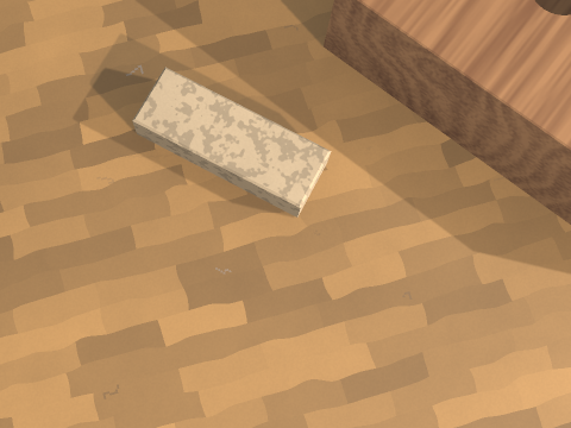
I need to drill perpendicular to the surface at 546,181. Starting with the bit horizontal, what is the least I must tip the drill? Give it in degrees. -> 0 degrees.
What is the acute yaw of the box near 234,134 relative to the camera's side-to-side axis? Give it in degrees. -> 28 degrees.
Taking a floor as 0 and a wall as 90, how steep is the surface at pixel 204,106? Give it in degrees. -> 0 degrees.
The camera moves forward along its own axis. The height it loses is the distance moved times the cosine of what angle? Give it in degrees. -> 14 degrees.
